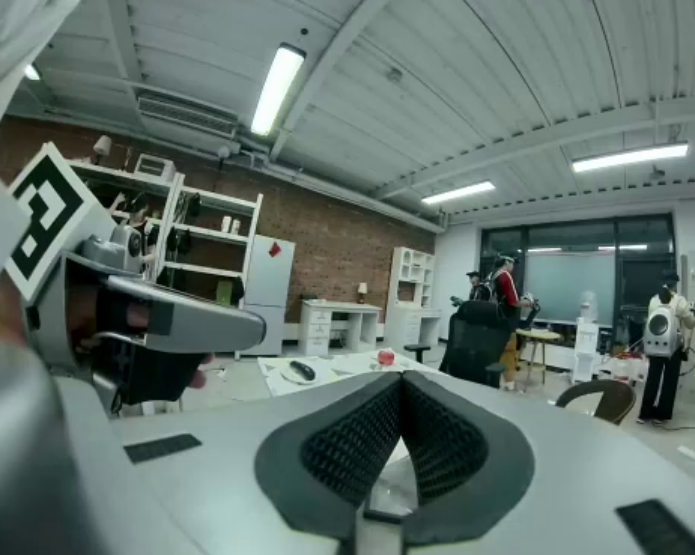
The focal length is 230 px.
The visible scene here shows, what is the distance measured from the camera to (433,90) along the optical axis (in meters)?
1.531

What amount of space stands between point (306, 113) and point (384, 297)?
323.3 centimetres

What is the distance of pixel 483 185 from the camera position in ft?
7.715

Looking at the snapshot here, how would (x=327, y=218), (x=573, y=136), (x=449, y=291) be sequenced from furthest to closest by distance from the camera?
(x=449, y=291)
(x=327, y=218)
(x=573, y=136)

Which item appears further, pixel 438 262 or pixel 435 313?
pixel 438 262

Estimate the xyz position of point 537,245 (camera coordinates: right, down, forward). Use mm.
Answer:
(3357, -538, 3140)

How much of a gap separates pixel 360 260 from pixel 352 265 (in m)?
0.169

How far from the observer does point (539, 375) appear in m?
2.414

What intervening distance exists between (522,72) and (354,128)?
184.6 cm

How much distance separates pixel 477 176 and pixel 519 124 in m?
1.231

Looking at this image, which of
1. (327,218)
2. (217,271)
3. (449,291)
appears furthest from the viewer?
(449,291)

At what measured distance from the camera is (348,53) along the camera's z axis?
1370mm

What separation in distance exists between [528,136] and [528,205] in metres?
1.941

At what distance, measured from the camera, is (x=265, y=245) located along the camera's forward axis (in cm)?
282.5

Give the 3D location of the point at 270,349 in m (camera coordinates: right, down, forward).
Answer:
(-0.994, 0.906, 2.885)

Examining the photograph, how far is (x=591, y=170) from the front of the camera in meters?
1.647

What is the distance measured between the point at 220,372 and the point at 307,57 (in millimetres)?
3045

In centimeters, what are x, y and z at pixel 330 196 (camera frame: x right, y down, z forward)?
(-32.3, -136.2, 377.4)

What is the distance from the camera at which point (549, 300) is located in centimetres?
285.6

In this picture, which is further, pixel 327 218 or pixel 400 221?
pixel 400 221

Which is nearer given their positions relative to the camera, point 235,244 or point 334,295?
point 235,244

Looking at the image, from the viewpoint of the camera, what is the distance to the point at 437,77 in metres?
1.391

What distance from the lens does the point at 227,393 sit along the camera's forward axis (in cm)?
190.9
